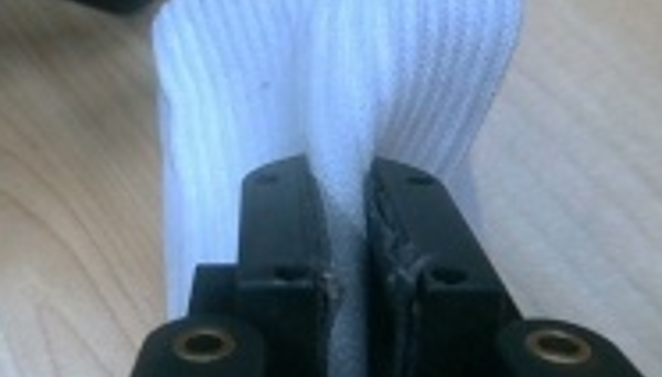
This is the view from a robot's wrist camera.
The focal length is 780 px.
Query: Find the distance between pixel (112, 104) and the camera. Answer in a sentence.
Result: Its depth is about 7.8in.
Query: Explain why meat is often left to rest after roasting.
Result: Resting lets the juices settle back into the meat so that fewer run out when it is cut.
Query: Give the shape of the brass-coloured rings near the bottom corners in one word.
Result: Round
Query: How far back from the lens is pixel (535, 23)? Answer in a sentence.
Result: It's roughly 7.8in from the lens.
Query: distance from camera to the sock at (361, 16)? Tell me briefly.
Result: About 4.0in.
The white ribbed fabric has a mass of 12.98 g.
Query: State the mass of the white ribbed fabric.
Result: The white ribbed fabric has a mass of 12.98 g.
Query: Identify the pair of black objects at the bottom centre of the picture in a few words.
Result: Gripper jaws
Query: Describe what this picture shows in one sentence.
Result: A black two-jawed gripper is pinching a piece of white ribbed fabric, which looks like a sock, above a light wood-grain surface.
Query: Estimate the camera's range to pixel (307, 243). Tell me briefly.
Result: Maybe 3.3in.
